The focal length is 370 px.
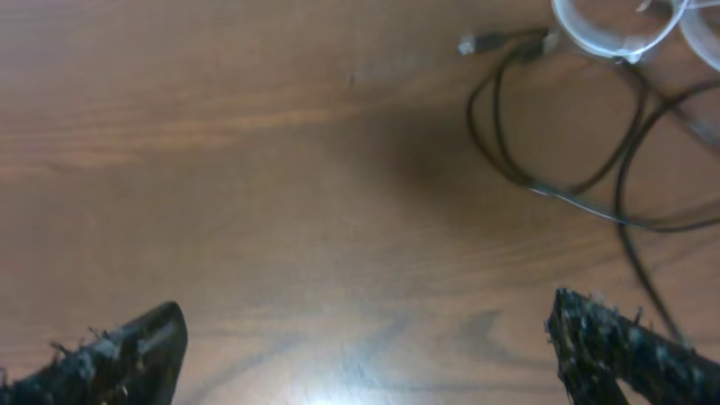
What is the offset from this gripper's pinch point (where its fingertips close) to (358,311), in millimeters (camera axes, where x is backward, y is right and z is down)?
(-200, 2, 54)

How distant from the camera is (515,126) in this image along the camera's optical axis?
317mm

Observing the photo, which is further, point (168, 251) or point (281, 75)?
point (281, 75)

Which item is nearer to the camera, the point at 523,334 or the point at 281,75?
the point at 523,334

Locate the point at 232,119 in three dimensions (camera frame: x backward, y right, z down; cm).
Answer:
(-34.8, -11.9, -7.8)

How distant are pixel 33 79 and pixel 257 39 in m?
0.246

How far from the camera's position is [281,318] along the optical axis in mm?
300

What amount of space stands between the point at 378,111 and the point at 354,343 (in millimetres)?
201

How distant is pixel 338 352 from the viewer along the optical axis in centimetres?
28.9

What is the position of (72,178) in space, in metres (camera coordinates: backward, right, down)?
(-0.352, -0.276, -0.022)

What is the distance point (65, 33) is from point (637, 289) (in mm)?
598

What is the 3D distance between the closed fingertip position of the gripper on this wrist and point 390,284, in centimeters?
20.7

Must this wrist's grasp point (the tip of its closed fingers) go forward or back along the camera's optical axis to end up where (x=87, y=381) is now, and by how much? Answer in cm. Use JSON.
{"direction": "back", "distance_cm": 3.2}

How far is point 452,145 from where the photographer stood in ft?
1.048

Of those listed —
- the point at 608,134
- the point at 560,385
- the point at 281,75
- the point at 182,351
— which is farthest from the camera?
the point at 281,75

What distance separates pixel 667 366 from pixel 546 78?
1.046 ft

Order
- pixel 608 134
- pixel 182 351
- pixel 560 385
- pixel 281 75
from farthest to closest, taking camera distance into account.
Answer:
pixel 281 75, pixel 608 134, pixel 560 385, pixel 182 351

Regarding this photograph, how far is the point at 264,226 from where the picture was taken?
1.052 ft

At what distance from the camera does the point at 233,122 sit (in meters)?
0.348

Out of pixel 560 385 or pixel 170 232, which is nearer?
pixel 560 385

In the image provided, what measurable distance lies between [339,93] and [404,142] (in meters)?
0.078

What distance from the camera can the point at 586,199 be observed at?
296mm

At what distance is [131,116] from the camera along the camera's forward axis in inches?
14.21

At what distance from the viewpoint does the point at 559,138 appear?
310 millimetres

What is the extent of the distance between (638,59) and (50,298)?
56.7cm

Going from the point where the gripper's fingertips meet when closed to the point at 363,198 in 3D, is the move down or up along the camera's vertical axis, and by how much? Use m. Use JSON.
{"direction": "up", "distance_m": 0.037}

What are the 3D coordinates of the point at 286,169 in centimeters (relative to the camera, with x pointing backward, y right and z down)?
(-33.1, -6.4, -2.9)
